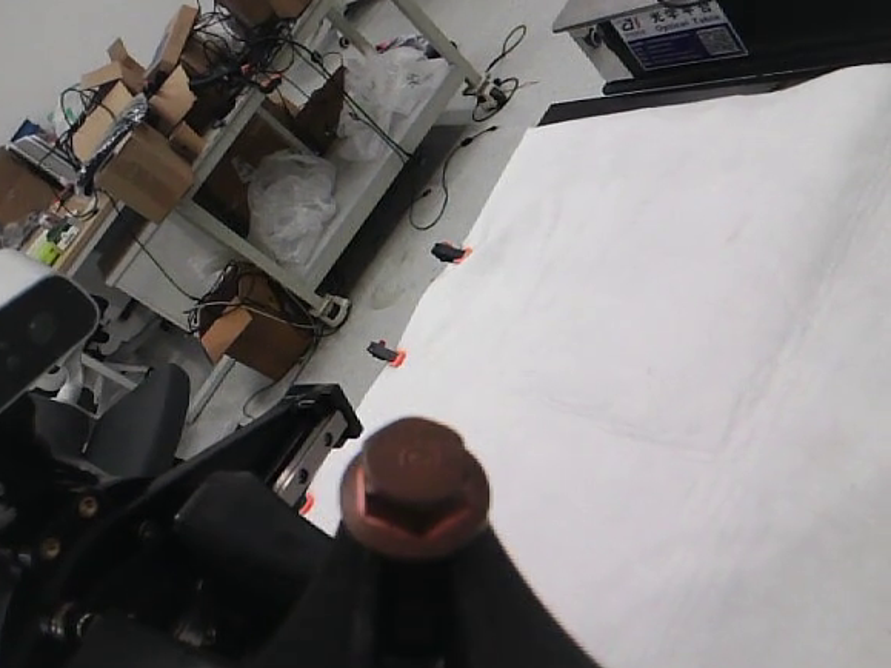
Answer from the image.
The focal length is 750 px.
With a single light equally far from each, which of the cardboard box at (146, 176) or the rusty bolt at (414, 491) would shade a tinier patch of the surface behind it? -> The rusty bolt
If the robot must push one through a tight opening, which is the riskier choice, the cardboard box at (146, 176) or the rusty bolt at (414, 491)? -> The cardboard box
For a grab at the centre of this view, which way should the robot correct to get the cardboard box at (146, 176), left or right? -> Left
